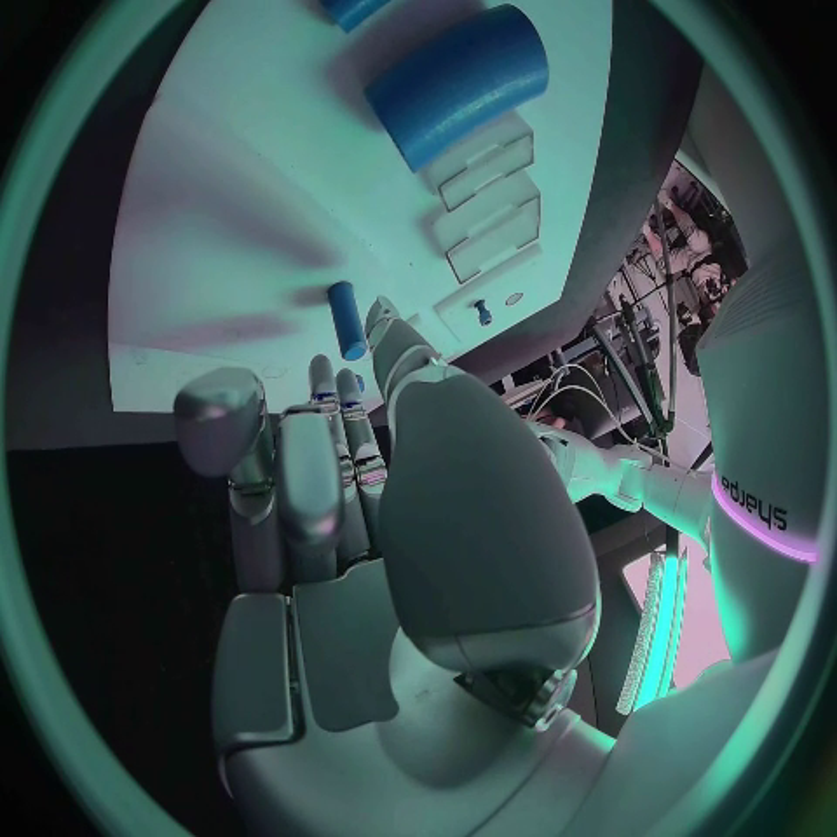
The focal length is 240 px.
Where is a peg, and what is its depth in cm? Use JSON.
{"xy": [346, 319], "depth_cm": 12.7}
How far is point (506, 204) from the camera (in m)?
0.109
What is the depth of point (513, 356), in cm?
50.5
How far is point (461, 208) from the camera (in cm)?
10.9
